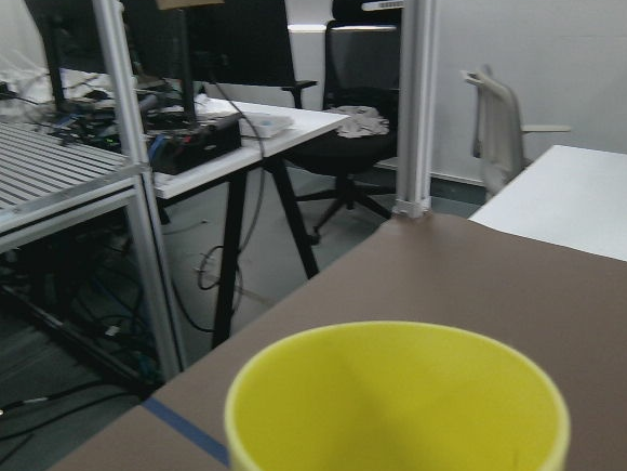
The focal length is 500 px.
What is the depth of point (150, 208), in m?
0.989
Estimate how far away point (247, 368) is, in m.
0.130
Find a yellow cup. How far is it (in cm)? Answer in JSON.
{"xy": [359, 398], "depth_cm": 15.4}
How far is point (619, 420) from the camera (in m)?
0.371
